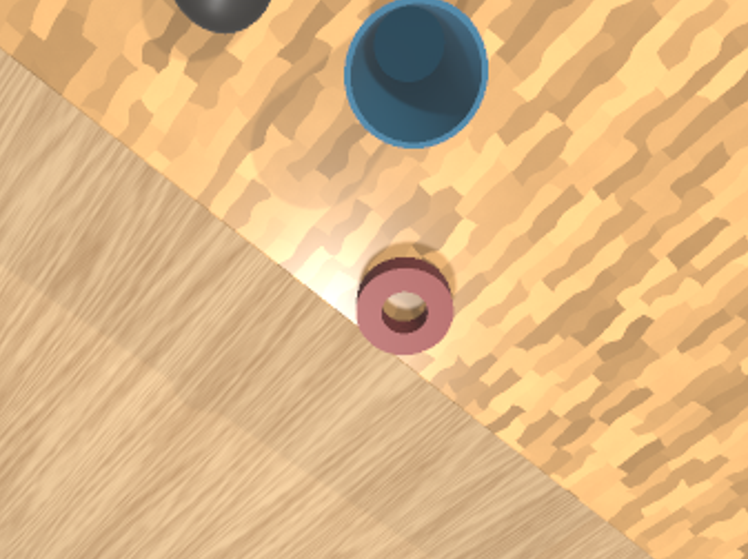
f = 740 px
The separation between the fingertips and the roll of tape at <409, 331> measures 432 mm.
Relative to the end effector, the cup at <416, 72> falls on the right.
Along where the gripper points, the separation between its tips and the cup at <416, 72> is 395 mm.
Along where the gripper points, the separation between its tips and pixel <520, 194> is 394 mm.
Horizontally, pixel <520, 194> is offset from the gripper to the right.
